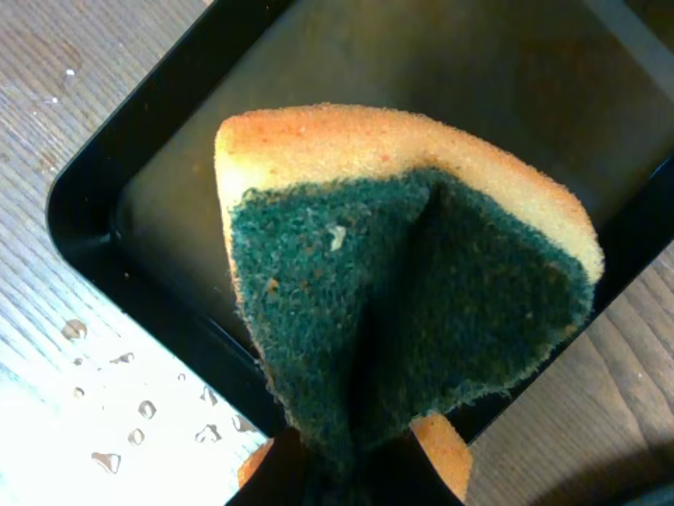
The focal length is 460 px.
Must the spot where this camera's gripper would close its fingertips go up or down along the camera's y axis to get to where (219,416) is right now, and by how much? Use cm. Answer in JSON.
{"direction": "down", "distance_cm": 4.6}

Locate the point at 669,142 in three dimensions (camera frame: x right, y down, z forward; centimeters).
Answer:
(15.3, -5.1, 20.6)

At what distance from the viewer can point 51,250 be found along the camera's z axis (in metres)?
0.213

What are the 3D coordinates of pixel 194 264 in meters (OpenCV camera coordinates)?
(-0.065, 0.006, 0.211)

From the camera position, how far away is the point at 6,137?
0.207 m

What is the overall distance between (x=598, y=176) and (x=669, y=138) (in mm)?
36

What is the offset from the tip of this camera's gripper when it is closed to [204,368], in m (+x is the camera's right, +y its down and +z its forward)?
(-0.054, 0.012, 0.087)

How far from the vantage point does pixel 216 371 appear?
188 mm

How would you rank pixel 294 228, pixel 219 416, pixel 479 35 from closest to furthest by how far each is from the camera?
pixel 294 228
pixel 479 35
pixel 219 416

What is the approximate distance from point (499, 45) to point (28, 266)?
238 millimetres

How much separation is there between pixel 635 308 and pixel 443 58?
0.152 metres

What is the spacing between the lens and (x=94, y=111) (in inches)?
8.12

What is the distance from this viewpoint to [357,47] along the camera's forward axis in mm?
201

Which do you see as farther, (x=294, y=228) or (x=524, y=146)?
(x=524, y=146)

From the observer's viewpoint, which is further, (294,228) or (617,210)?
(617,210)

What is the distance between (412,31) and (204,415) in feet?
0.668

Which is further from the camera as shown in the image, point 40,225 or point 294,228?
point 40,225

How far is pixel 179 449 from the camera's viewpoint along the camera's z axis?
0.737 feet

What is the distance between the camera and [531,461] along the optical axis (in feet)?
0.746

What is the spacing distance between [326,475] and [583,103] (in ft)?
0.665

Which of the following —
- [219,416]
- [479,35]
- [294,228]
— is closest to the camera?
[294,228]

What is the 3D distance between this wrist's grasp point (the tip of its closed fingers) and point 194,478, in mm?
169

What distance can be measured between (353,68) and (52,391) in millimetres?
208

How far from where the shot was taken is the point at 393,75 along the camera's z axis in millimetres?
203

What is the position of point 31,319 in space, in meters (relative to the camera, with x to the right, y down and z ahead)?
(-0.144, 0.032, 0.216)

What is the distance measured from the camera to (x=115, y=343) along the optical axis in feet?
0.716

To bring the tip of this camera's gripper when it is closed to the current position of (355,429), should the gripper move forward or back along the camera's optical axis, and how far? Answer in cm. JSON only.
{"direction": "back", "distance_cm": 2.3}
